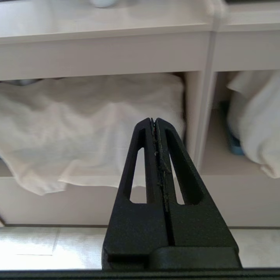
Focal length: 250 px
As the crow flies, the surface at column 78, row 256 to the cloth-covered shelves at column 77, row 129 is 0.60m.
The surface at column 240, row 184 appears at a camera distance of 0.87m.
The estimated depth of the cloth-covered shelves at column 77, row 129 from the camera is 0.82m.
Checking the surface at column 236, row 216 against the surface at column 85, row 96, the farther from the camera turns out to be the surface at column 236, row 216.
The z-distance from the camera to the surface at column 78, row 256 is 1.08m.
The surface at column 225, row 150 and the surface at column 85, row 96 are 0.52m apart.
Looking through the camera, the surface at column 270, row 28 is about 0.49m away.
